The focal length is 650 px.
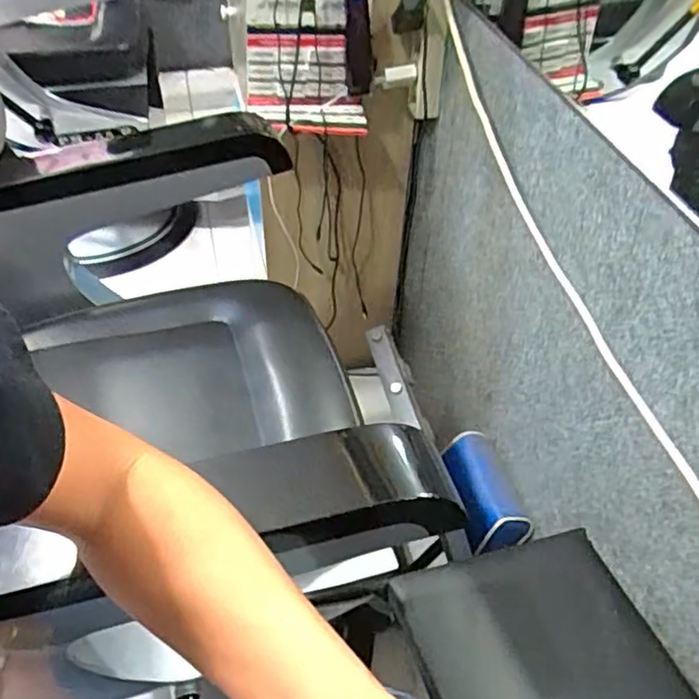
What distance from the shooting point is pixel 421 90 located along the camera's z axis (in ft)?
3.667

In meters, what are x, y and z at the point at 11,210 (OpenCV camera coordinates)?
(-0.421, -0.172, 0.789)

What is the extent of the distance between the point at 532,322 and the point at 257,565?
2.124 feet

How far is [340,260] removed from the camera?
137.3cm

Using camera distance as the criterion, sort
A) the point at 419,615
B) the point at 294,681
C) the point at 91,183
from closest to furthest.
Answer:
the point at 294,681
the point at 419,615
the point at 91,183

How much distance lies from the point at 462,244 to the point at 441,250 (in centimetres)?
10.6

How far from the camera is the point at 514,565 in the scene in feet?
2.031

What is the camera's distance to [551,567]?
0.619 metres

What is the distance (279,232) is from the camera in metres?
1.181

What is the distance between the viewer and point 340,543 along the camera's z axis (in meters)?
0.483

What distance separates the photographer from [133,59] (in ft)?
4.864

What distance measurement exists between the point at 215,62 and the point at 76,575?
100.02 inches

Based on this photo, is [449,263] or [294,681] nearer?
[294,681]

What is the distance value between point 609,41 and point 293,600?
1.826 meters

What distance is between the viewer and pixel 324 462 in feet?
1.644

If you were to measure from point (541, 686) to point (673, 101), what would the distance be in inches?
34.60

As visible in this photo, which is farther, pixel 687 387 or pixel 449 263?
pixel 449 263

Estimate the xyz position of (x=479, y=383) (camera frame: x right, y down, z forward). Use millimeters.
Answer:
(221, 61, 1132)

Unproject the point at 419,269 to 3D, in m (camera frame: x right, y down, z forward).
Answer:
(0.138, -0.159, 1.339)

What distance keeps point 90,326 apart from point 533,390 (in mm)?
632

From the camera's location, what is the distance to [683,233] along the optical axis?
606 millimetres

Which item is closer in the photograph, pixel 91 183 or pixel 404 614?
pixel 404 614

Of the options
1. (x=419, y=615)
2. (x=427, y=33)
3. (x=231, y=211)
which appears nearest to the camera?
(x=419, y=615)
